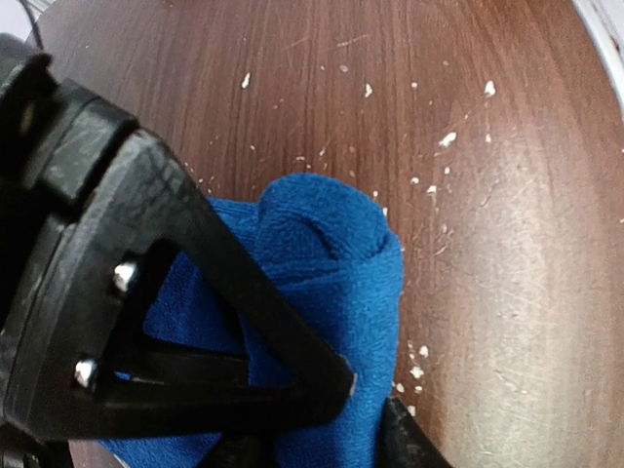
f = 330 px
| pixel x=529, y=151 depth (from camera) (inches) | 4.3 |
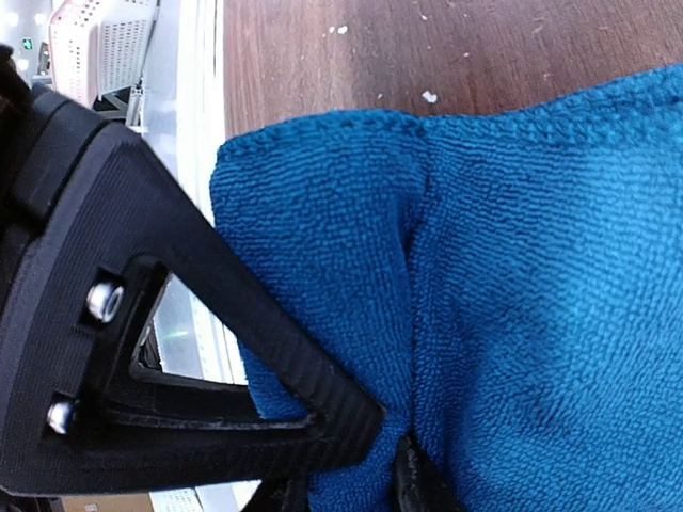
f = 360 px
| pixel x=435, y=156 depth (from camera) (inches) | 3.0 |
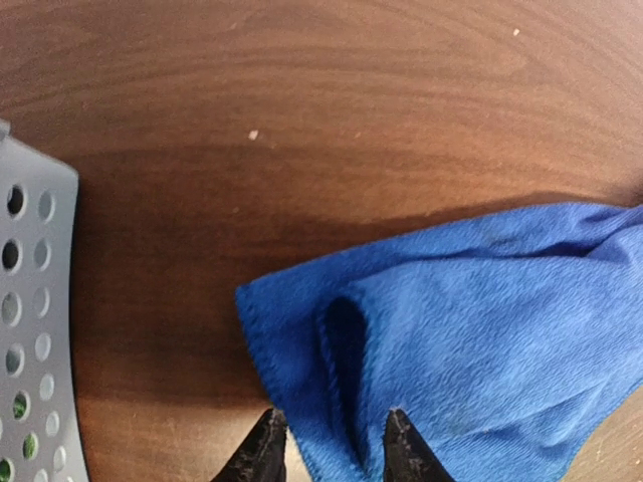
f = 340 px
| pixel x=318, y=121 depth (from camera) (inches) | 4.6 |
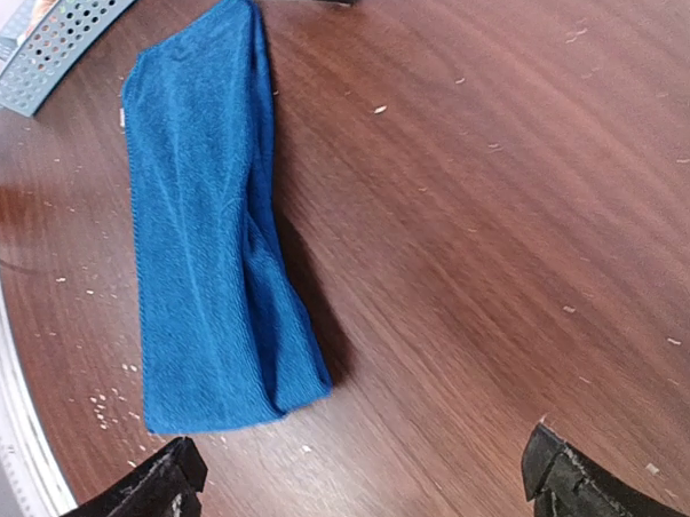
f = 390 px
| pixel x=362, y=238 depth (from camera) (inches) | 8.5 |
